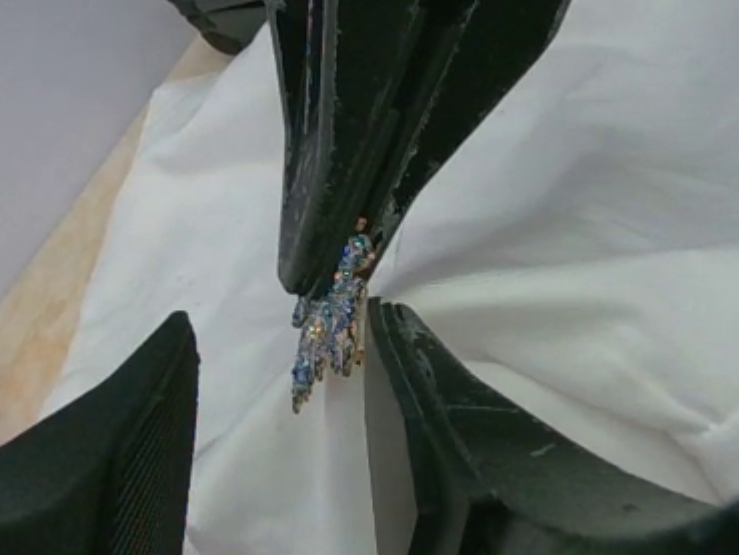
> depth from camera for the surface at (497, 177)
35.7 cm
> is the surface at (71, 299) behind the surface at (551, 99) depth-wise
yes
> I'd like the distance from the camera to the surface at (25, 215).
65.2 cm
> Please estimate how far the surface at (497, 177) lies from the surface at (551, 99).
6.8 cm
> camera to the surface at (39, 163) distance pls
65.4 cm
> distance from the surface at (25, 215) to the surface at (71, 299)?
11.0 cm
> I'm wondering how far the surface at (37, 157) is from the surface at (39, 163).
0.5 cm
